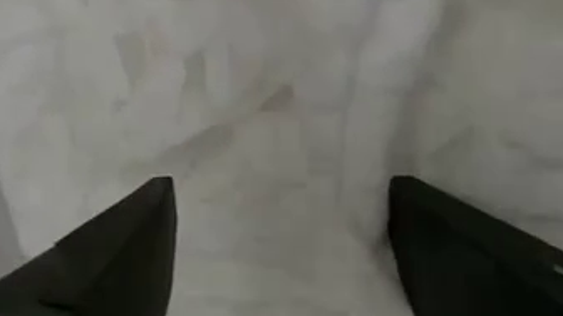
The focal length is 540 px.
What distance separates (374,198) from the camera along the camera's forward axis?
0.379 ft

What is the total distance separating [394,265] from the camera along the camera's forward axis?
4.59 inches

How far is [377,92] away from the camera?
0.111 m

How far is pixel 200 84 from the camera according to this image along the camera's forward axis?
12.3 cm

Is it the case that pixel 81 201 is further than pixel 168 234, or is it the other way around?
pixel 81 201

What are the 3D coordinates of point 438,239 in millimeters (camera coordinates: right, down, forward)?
(24, 13, 89)

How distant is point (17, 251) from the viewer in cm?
15.4

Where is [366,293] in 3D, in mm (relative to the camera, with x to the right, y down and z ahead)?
(17, 28, 120)

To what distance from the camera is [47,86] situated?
0.143m

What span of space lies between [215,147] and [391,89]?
0.041m

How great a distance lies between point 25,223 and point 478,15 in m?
0.129

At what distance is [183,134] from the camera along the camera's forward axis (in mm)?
126

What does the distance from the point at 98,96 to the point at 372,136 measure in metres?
0.070

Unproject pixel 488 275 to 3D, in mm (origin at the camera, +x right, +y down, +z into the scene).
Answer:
(27, 15, 76)

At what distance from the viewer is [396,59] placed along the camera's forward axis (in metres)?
0.109

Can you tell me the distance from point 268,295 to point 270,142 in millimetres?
34

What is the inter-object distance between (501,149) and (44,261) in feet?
0.279

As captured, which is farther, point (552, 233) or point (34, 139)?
point (34, 139)

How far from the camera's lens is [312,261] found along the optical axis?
0.122 metres

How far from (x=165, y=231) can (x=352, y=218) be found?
0.137 feet
